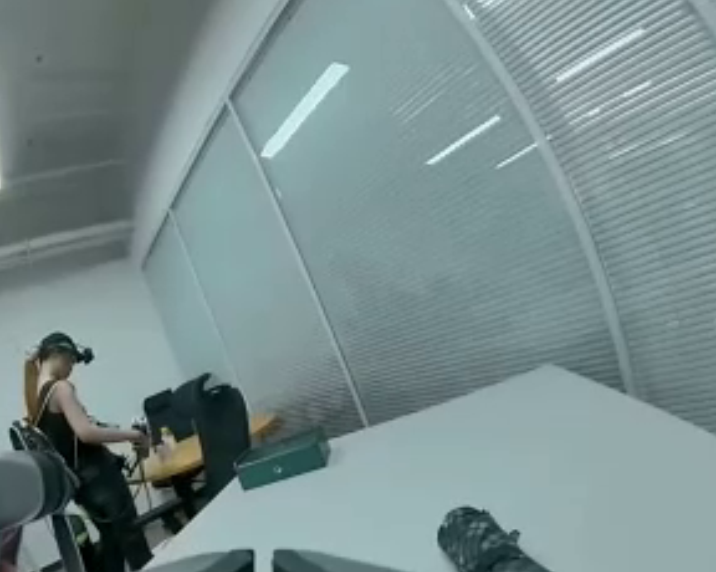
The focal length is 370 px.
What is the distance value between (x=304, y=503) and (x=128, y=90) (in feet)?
9.350

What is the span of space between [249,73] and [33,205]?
2.254 metres

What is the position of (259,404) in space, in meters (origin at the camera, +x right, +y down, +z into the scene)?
(-0.568, 0.695, 2.083)

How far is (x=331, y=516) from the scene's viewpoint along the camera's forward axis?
0.591m

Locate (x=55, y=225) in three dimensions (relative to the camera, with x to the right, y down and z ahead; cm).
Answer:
(-243.4, -60.2, 249.5)

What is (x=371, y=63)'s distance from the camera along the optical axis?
121.1 centimetres

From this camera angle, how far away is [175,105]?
1.935 m

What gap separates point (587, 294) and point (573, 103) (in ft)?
1.566

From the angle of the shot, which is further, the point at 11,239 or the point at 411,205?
the point at 11,239

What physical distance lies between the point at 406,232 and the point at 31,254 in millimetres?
2513

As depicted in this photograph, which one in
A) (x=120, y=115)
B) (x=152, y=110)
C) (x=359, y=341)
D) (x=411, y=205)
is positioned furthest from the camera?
(x=120, y=115)

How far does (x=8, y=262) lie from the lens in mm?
1893

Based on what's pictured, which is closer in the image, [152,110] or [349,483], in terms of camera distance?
[349,483]

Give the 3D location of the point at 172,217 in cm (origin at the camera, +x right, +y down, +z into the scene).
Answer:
(-117.3, -47.6, 224.7)

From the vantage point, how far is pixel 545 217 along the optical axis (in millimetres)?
1003

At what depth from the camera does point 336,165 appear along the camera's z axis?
1.404m

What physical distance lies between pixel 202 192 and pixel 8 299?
1.844 metres

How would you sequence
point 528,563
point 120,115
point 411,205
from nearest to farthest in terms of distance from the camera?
point 528,563, point 411,205, point 120,115

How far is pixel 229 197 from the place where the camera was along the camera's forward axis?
1.846m

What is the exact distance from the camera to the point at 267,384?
1.988 meters

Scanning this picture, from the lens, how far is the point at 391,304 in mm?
1387

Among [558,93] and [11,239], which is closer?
[558,93]

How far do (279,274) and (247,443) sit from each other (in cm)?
83.3
